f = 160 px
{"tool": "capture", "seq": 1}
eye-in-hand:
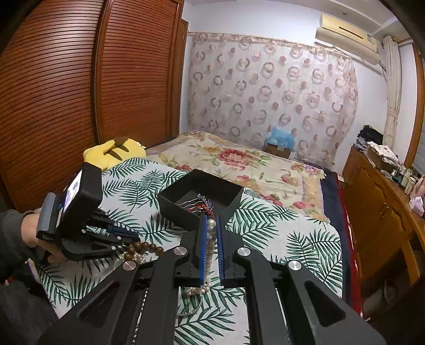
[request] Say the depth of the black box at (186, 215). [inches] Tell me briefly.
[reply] 11.0 inches or so.
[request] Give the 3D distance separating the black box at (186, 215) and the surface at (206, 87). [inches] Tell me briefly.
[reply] Just about 86.1 inches.
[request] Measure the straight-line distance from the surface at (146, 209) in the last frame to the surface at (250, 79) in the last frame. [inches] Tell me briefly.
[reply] Close to 80.3 inches.
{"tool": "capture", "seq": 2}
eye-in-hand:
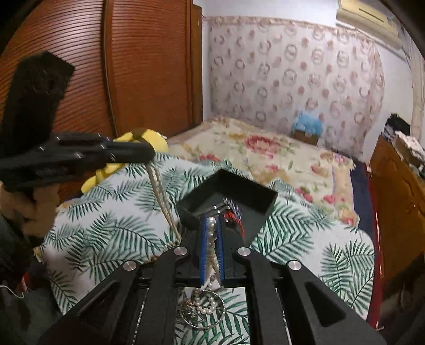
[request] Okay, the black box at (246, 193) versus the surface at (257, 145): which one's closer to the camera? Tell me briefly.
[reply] Looks like the black box at (246, 193).
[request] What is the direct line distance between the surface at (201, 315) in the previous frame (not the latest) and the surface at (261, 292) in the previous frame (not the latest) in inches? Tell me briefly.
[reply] roughly 7.6 inches
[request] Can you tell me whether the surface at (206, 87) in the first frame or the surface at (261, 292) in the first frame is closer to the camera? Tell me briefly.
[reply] The surface at (261, 292) in the first frame, it seems.
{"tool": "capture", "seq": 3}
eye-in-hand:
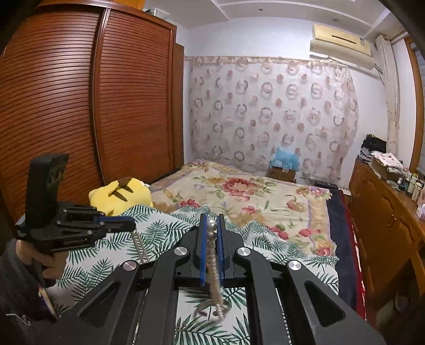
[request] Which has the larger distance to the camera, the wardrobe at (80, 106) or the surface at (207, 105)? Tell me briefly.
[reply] the surface at (207, 105)
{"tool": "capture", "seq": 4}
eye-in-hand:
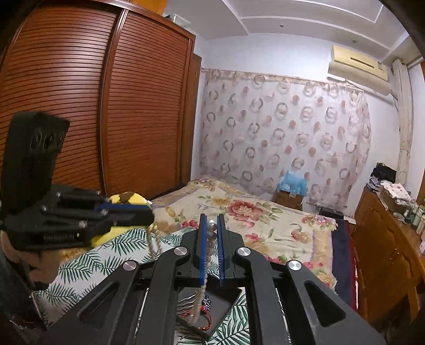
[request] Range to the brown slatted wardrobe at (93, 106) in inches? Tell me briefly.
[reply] Maybe 26.2 inches.
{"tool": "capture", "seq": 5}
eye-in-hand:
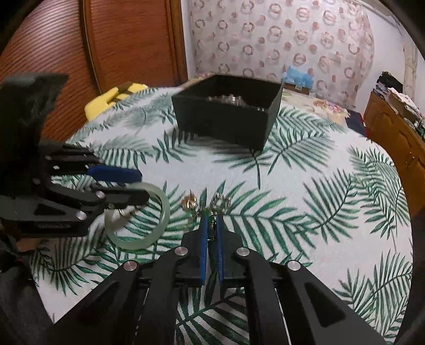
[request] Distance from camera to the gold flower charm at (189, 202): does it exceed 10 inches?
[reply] nope
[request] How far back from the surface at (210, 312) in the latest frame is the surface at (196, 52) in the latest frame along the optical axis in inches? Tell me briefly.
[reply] Approximately 64.8 inches.
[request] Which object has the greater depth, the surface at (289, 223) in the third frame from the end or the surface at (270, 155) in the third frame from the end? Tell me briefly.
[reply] The surface at (270, 155) in the third frame from the end.
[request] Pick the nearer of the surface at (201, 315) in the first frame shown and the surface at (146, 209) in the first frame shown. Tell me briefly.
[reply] The nearer one is the surface at (201, 315) in the first frame shown.
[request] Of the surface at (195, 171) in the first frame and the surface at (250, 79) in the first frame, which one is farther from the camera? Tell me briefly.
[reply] The surface at (250, 79) in the first frame is the more distant one.
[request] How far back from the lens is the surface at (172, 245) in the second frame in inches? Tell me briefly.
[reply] Roughly 10.2 inches.
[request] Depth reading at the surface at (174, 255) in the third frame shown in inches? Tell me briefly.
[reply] 2.9 inches from the camera.
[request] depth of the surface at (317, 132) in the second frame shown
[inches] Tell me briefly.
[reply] Roughly 61.0 inches from the viewpoint.
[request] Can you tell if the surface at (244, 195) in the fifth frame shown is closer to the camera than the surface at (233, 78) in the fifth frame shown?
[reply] yep
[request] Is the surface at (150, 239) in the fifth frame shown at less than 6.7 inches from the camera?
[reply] yep
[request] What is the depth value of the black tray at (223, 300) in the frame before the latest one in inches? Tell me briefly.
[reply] Maybe 12.0 inches.
